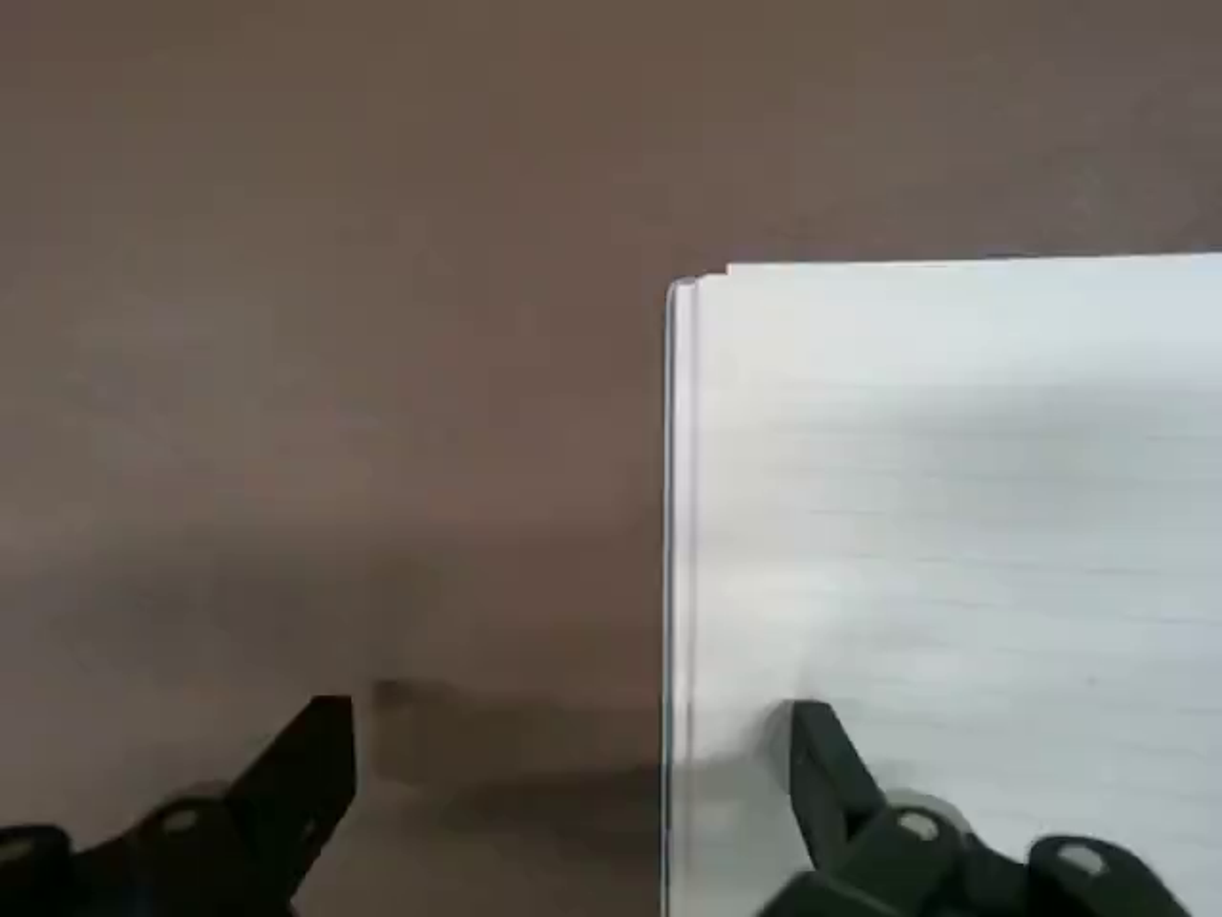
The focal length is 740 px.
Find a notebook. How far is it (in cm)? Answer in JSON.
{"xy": [944, 472], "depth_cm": 13.9}
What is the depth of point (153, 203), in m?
0.16
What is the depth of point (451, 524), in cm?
15.5
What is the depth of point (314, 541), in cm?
15.8
